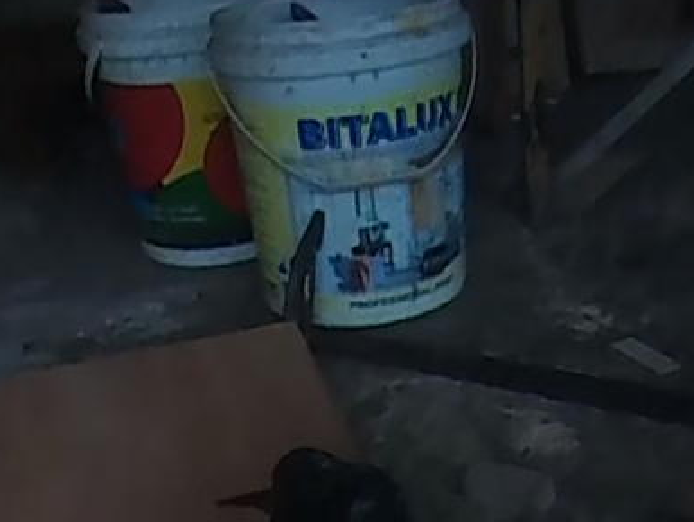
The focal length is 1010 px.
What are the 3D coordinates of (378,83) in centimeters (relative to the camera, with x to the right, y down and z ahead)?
(3.3, -18.8, 108.2)

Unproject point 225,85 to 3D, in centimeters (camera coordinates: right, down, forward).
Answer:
(-13.4, -19.4, 112.4)

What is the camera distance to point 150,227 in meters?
1.452

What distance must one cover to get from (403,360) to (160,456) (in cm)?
30.8

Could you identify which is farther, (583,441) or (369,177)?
(369,177)

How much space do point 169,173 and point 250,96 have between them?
0.326 m

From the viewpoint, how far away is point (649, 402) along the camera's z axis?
38.49 inches

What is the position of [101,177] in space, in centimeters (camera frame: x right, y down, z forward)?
(-39.4, -13.4, 162.2)

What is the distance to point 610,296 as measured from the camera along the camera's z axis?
3.951 feet

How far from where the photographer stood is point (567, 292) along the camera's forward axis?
1.208m

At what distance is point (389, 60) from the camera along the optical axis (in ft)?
3.481

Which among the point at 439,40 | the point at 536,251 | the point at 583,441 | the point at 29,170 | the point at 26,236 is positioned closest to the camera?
the point at 583,441

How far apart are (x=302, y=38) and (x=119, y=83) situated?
387 millimetres

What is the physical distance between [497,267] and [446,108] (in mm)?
210

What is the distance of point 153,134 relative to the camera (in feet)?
4.422

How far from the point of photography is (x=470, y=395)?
1039 millimetres

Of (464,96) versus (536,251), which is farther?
(536,251)

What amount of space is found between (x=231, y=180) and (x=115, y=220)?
26.2cm

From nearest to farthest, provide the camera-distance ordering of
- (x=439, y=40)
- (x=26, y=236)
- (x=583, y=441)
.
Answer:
(x=583, y=441) → (x=439, y=40) → (x=26, y=236)

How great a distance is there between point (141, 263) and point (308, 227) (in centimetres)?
39.9

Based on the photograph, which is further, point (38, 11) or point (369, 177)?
point (38, 11)

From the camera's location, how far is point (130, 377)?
3.245 ft

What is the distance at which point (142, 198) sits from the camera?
143.1cm
